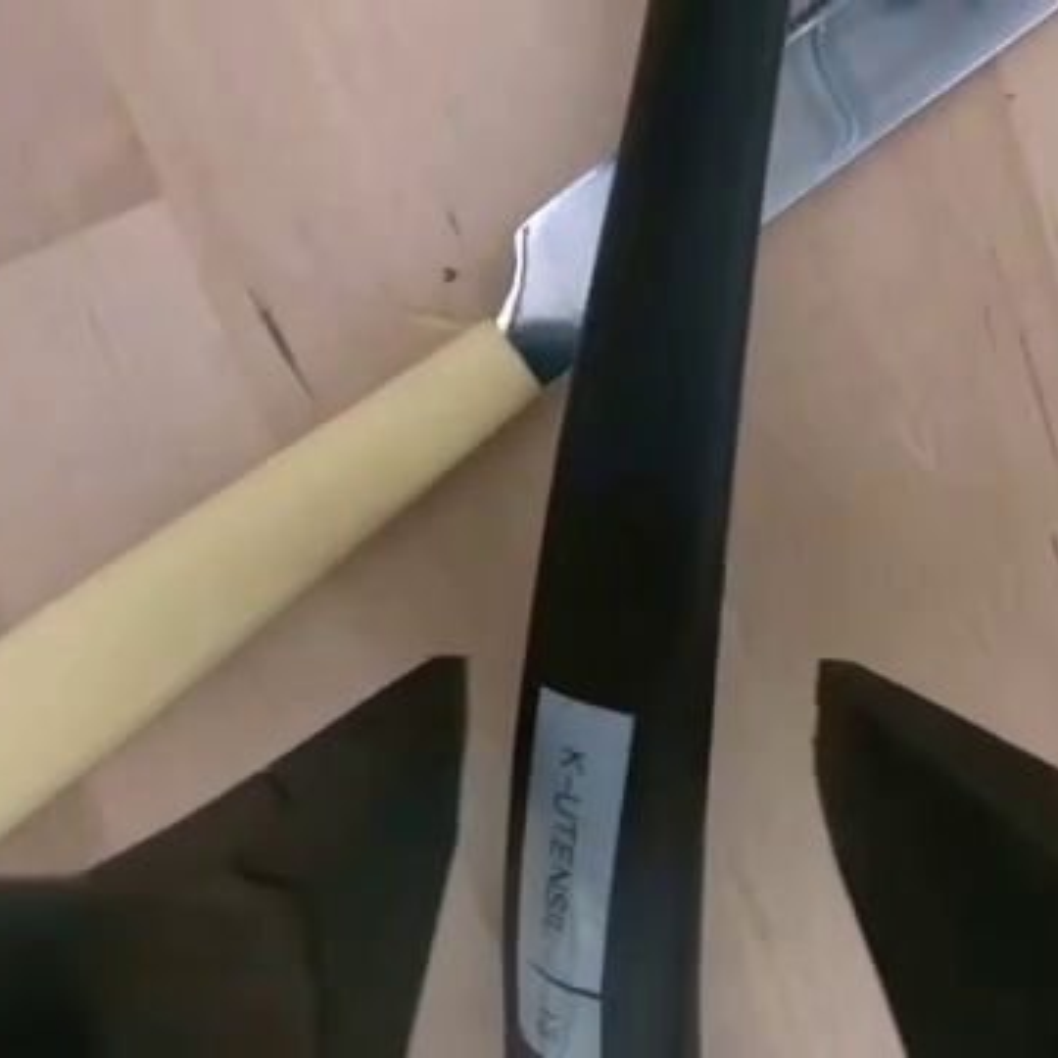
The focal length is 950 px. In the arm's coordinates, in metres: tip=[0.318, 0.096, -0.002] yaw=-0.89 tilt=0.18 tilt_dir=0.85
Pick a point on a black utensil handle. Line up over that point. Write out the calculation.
Black utensil handle: pixel (627, 589)
Where the gripper would land: (655, 695)
Offset right in the picture: about -0.005 m
Offset up in the picture: about 0.018 m
Picture right, in the arm's axes = (cos(yaw), sin(yaw)) = (cos(-0.89), sin(-0.89)) = (0.629, -0.777)
Picture up, in the arm's axes = (-sin(yaw), cos(yaw)) = (0.777, 0.629)
Move = offset right * picture right + offset up * picture up = -0.005 * (0.629, -0.777) + 0.018 * (0.777, 0.629) = (0.011, 0.015) m
Target = tip + move = (0.318, 0.096) + (0.011, 0.015) = (0.329, 0.111) m
Distance to move = sqrt(0.011^2 + 0.015^2) = 0.019 m
Lined up to begin with (within 0.02 m)? 0.019 < 0.02, so yes
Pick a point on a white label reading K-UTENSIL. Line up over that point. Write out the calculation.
White label reading K-UTENSIL: pixel (583, 733)
Where the gripper would land: (655, 695)
Offset right in the picture: about -0.008 m
Offset up in the picture: about 0.006 m, after correcting for the viewing angle (in raw pixels, the point is below the landing spot)
Picture right, in the arm's axes = (cos(yaw), sin(yaw)) = (cos(-0.89), sin(-0.89)) = (0.629, -0.777)
Picture up, in the arm's axes = (-sin(yaw), cos(yaw)) = (0.777, 0.629)
Move = offset right * picture right + offset up * picture up = -0.008 * (0.629, -0.777) + 0.006 * (0.777, 0.629) = (0.000, 0.010) m
Target = tip + move = (0.318, 0.096) + (0.000, 0.010) = (0.318, 0.106) m
Distance to move = sqrt(0.000^2 + 0.010^2) = 0.010 m
Lined up to begin with (within 0.02 m)? 0.010 < 0.02, so yes
